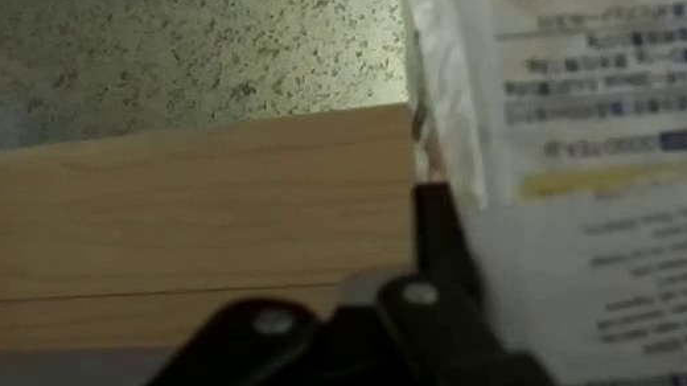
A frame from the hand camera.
Q: The surface at (x=444, y=275): less than 210 mm from camera? Yes or no?
A: yes
Q: Tell me how far it is between the surface at (x=488, y=266) and the surface at (x=527, y=185).
A: 13 mm
Q: Give the depth of the surface at (x=677, y=132) relative to the camera.
A: 135 mm
Q: Tell me how much more distant the surface at (x=114, y=175) is than the surface at (x=527, y=185).
A: 187 mm
Q: How far from the camera would you say the surface at (x=588, y=144) is?
A: 136 mm
Q: The surface at (x=488, y=266) is how far from the camera?
A: 138 mm
Q: For the log: distance between the surface at (x=588, y=144) and the surface at (x=555, y=175)?
A: 6 mm
